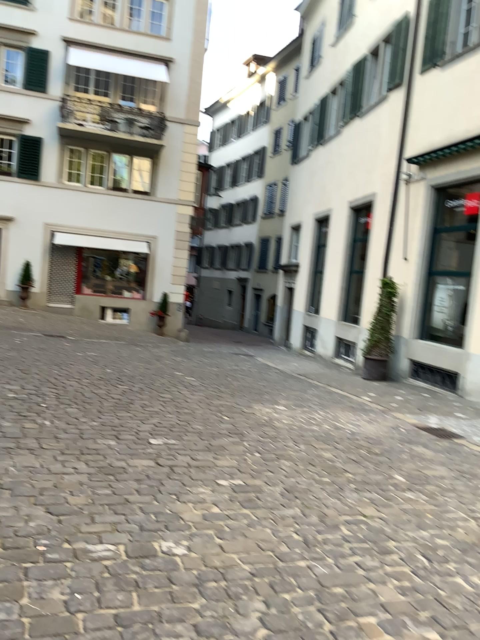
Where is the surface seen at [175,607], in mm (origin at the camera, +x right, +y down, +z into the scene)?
(-260, 1193, 2160)

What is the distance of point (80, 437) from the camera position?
4250mm

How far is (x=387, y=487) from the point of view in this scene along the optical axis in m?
3.98

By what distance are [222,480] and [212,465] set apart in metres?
0.32

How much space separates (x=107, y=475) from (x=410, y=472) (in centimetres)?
248

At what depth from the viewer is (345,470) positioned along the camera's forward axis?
4293 mm

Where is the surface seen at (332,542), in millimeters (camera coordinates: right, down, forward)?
(511, 1256, 2920)

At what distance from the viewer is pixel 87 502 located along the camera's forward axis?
3.02 metres

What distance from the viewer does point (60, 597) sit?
2.12 metres

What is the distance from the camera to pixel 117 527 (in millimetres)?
2758

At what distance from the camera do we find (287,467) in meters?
4.17

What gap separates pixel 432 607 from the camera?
2400 millimetres

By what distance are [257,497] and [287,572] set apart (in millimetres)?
916

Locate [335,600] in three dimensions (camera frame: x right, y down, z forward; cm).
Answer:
(42, 127, 236)

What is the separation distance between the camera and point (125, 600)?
2158 millimetres
